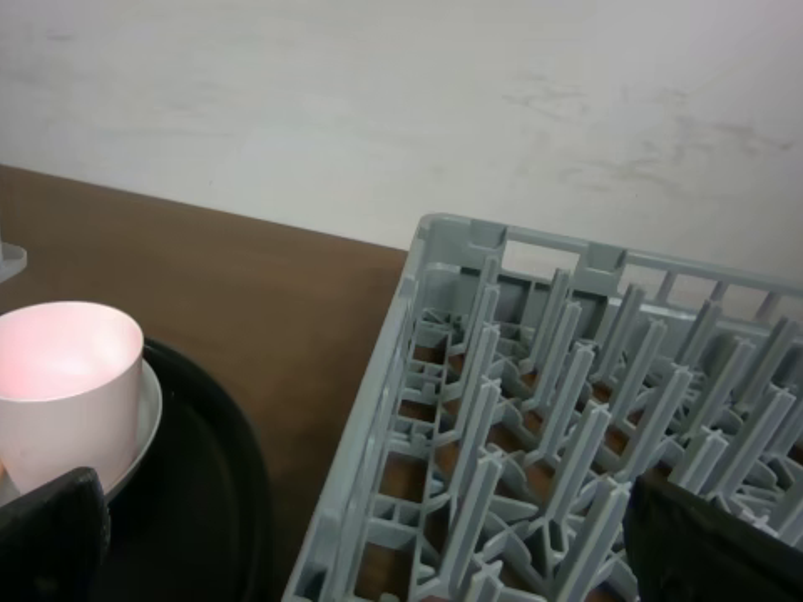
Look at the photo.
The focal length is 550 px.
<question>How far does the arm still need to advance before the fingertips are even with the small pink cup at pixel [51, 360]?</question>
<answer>0.168 m.</answer>
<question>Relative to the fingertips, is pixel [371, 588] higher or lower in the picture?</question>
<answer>Lower.</answer>
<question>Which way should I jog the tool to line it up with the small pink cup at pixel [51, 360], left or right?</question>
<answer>Left.</answer>
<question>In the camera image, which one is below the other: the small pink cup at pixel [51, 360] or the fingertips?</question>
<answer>The fingertips.</answer>
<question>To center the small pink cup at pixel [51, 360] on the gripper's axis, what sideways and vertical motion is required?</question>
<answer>Left 0.162 m; down 0.073 m.</answer>
